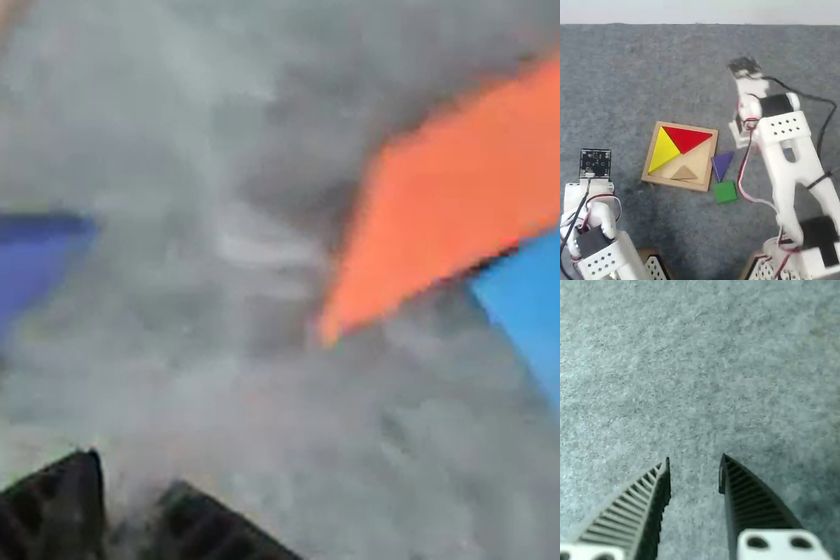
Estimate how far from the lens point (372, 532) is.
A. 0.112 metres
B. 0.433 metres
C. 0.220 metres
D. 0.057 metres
C. 0.220 metres
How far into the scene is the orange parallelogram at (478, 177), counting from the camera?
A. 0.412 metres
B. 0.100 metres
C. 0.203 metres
C. 0.203 metres
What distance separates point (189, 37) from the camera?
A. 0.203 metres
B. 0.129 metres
A. 0.203 metres
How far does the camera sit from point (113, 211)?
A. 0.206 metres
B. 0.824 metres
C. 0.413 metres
A. 0.206 metres
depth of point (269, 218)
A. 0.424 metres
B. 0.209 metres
B. 0.209 metres
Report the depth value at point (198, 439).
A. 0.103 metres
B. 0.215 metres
B. 0.215 metres
